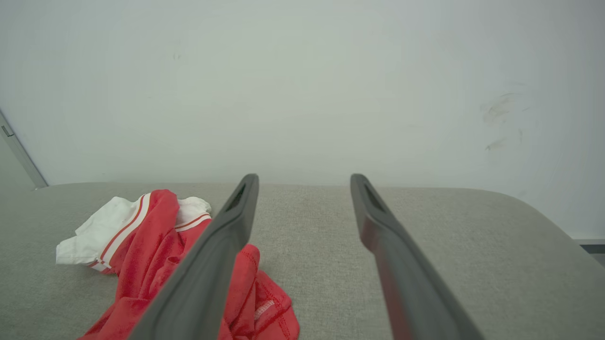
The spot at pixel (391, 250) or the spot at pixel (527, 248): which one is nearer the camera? the spot at pixel (391, 250)
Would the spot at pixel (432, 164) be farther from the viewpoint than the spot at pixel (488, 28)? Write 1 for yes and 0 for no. 1
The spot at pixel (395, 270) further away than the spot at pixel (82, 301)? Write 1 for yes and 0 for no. 0
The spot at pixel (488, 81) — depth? 48.6 cm
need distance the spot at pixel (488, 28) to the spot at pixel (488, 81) 10.8 cm
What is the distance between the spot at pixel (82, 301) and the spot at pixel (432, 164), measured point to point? 69.3 cm
